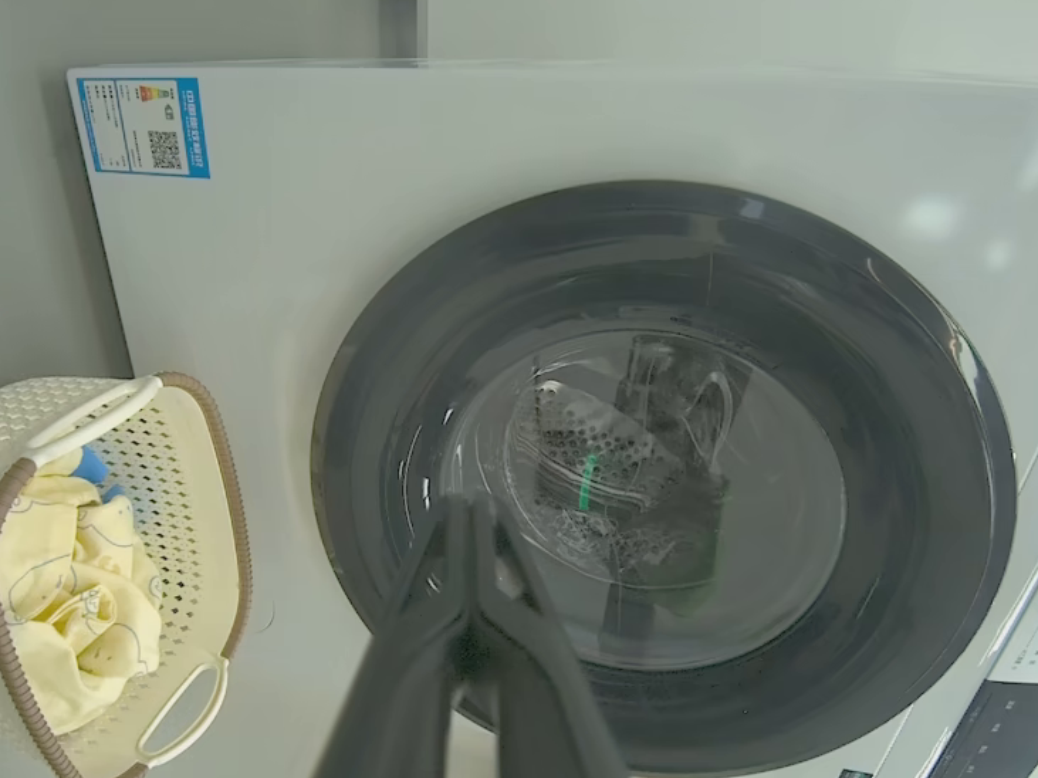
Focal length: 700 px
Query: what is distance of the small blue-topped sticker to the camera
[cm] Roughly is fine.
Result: 47
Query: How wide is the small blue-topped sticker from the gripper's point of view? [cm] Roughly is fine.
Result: 6
